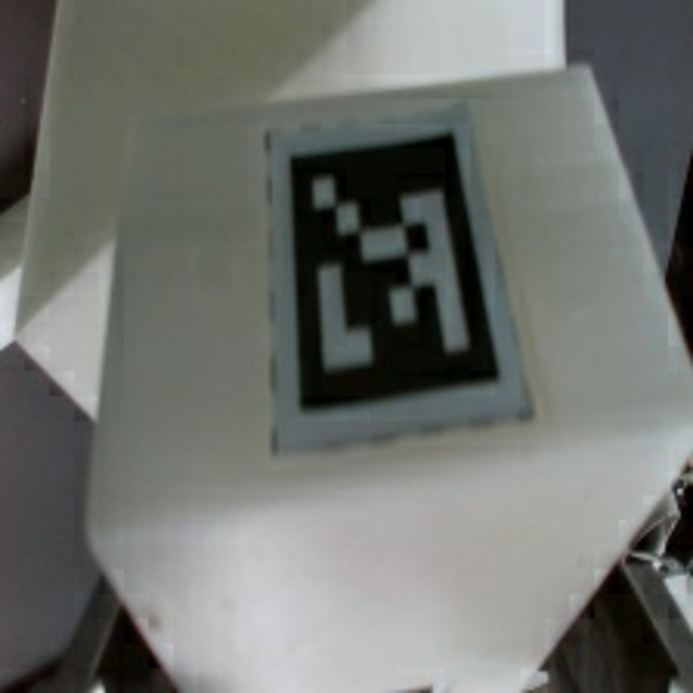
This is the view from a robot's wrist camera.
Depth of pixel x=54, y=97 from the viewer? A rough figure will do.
approximately 0.13 metres
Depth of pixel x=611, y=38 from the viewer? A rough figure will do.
approximately 0.29 metres
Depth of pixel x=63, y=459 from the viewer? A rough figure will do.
approximately 0.33 metres
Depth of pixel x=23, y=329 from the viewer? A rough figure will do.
approximately 0.11 metres
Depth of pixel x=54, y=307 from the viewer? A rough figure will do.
approximately 0.10 metres
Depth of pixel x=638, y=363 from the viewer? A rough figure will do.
approximately 0.05 metres
